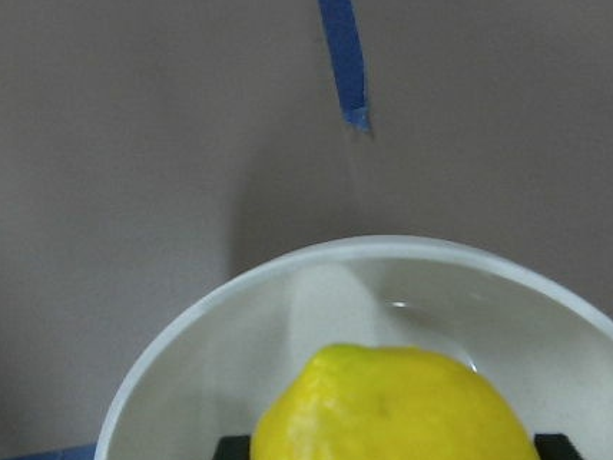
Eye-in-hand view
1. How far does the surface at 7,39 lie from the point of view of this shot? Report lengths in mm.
214 millimeters, roughly.
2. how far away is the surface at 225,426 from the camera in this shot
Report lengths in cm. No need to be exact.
21 centimeters, roughly.
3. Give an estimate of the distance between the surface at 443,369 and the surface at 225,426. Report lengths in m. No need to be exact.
About 0.09 meters.
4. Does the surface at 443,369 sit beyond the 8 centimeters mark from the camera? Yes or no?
yes
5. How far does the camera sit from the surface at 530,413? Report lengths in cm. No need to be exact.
I'd say 22 centimeters.
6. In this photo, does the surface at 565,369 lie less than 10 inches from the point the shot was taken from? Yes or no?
yes
